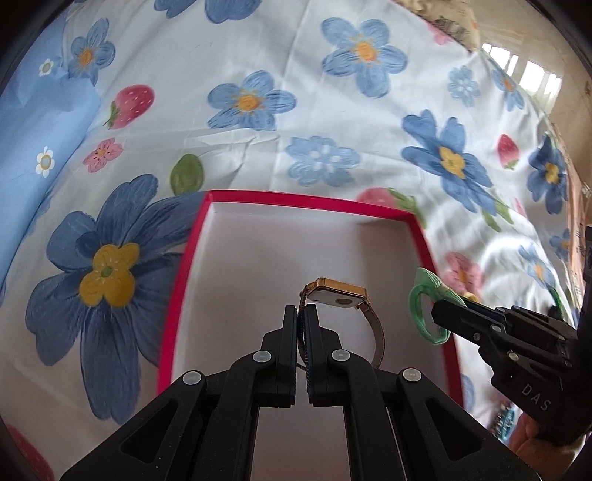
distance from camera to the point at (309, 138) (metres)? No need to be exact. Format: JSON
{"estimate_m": 0.32}
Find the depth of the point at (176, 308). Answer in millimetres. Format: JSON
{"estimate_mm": 137}
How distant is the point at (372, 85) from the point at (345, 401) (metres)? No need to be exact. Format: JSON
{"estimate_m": 0.45}
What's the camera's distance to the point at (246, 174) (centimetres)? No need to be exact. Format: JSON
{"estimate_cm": 28}
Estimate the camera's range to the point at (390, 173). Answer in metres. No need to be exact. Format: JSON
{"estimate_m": 0.32}
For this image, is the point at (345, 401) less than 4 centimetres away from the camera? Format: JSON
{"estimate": false}
